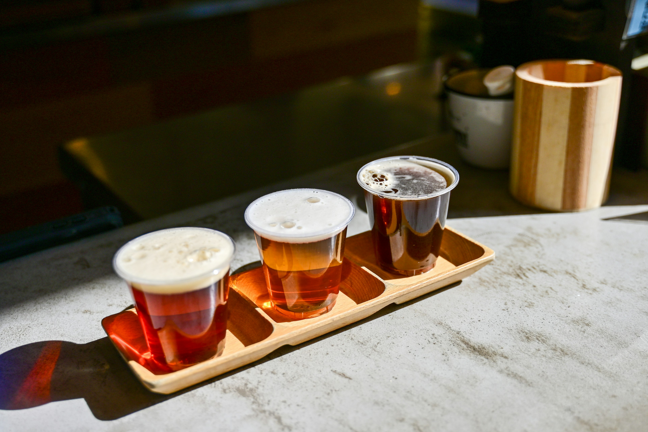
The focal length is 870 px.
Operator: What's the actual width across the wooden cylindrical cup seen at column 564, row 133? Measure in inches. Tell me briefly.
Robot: About 3.3 in.
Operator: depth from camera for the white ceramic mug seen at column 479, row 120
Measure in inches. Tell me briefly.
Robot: Maybe 31.2 in.
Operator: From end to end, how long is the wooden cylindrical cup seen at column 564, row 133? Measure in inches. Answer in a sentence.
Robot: It measures roughly 4.9 in.
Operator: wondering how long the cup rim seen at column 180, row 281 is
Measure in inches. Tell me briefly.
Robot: 2.8 in or so.
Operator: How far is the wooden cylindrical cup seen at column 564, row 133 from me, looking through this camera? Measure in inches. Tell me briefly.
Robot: 27.8 in or so.
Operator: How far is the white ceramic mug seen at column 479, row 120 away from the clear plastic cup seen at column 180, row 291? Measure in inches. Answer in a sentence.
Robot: I'd say 15.3 in.
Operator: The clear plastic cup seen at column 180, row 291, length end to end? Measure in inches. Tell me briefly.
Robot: Around 3.2 in long.
